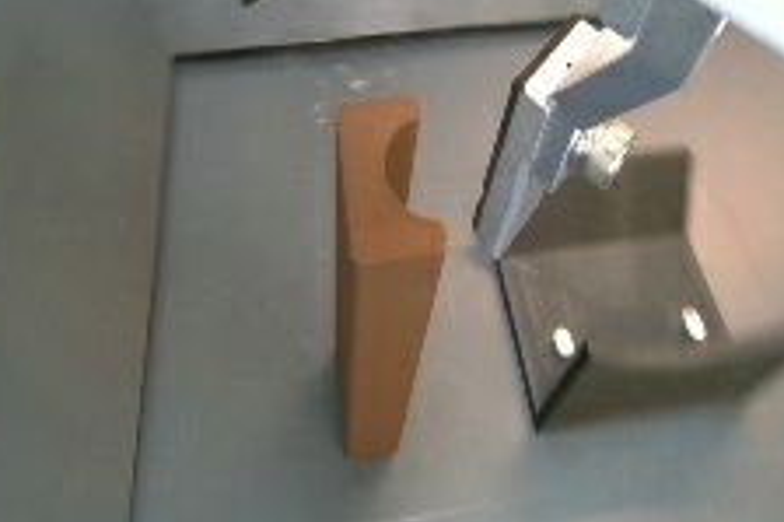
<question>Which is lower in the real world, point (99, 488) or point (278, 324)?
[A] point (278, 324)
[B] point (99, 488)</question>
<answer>A</answer>
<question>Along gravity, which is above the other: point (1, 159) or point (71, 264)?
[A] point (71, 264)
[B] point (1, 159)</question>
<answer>B</answer>
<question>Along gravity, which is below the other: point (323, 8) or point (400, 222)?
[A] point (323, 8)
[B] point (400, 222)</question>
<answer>A</answer>
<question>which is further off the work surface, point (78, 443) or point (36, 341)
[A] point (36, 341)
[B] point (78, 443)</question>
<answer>A</answer>
